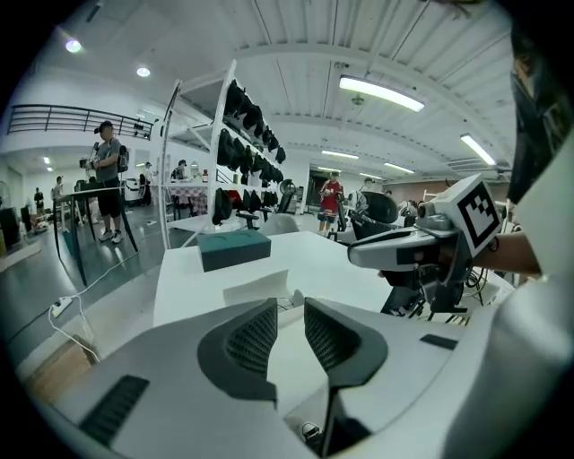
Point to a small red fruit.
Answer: No small red fruit in view, so I can't say.
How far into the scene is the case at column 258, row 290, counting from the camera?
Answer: 31 centimeters
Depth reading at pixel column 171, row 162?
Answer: 373 centimeters
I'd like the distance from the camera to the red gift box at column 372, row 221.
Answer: I don't see any red gift box in this image.
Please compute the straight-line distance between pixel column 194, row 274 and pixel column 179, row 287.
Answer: 6 centimeters
